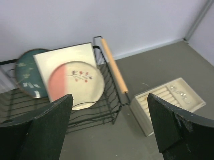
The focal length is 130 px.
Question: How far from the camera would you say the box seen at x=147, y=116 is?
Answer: 0.439 m.

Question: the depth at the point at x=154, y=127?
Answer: 0.126 m.

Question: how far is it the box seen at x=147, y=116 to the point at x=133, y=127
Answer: 0.104 m.

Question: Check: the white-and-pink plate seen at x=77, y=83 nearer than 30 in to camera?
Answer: Yep.

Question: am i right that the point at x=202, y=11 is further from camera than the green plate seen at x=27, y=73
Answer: Yep.

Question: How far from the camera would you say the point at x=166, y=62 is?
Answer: 0.738 m.

